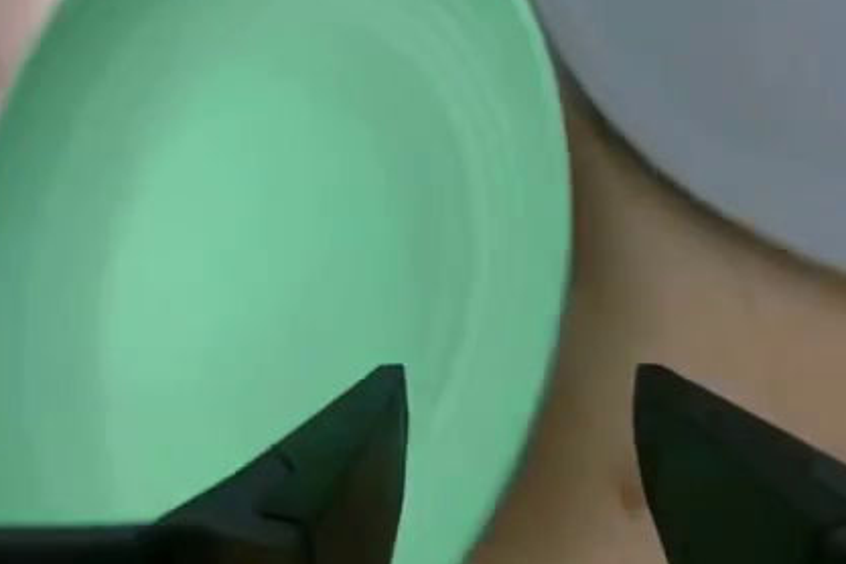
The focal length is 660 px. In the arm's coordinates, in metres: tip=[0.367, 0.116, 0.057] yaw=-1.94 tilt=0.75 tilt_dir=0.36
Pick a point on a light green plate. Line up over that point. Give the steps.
Light green plate: at (266, 220)
Going straight down, the gripper lands at: (634, 408)
Gap right in the picture ≈ -0.120 m
Gap up in the picture ≈ 0.062 m
Picture right, in the arm's axes = (cos(yaw), sin(yaw)) = (cos(-1.94), sin(-1.94)) = (-0.361, -0.933)
Picture up, in the arm's axes = (-sin(yaw), cos(yaw)) = (0.933, -0.361)
Move = gap right × picture right + gap up × picture up = -0.120 × (-0.361, -0.933) + 0.062 × (0.933, -0.361) = (0.101, 0.090) m
Target = tip + move = (0.367, 0.116) + (0.101, 0.090) = (0.468, 0.206) m
Length of the move = √(0.101² + 0.090²) = 0.135 m
Lined up to begin with (within 0.02 m)? 0.135 ≥ 0.02, so no
